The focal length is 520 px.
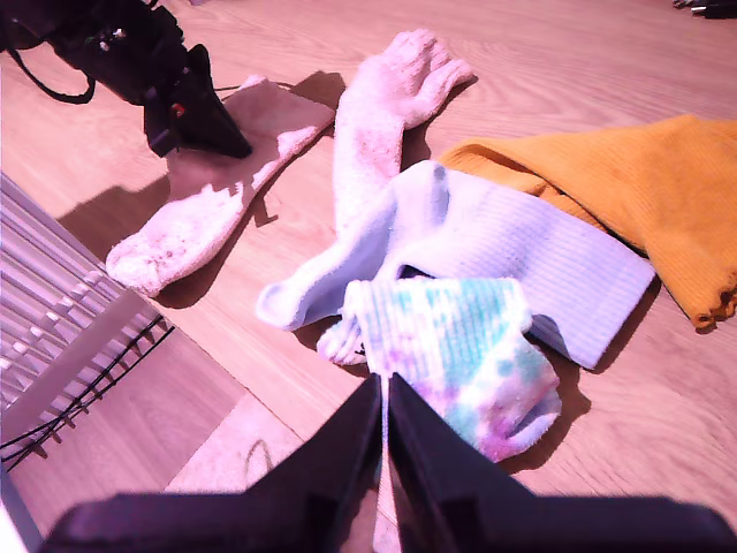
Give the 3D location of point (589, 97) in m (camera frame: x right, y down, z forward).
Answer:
(0.150, -0.128, 0.369)

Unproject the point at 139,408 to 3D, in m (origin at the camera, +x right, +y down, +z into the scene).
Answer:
(-0.573, 0.313, 1.271)

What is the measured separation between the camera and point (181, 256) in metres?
0.368

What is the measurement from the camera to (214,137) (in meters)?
0.402

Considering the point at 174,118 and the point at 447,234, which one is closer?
the point at 447,234

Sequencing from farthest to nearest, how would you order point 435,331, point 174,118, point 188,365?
point 188,365
point 174,118
point 435,331

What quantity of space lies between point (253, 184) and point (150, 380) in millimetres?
1064

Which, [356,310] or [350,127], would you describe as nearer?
[356,310]

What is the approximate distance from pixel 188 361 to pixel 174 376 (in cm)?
4.7

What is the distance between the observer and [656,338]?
264 millimetres

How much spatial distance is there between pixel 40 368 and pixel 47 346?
0.061 metres

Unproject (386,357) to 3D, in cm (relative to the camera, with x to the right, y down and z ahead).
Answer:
(0.4, 3.4, 22.8)

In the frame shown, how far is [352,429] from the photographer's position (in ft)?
0.324

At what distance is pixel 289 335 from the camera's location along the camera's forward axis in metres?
0.330

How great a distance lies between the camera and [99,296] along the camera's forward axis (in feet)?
4.077

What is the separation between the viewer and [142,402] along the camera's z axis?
1.277 meters

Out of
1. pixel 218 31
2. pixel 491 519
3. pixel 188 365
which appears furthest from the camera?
pixel 188 365

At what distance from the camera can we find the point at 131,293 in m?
1.296

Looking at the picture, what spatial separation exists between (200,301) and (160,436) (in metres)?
0.983

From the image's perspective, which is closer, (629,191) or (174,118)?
(629,191)

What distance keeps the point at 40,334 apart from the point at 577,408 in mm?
1244

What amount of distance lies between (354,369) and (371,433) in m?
0.204

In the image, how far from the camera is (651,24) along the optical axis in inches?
15.41
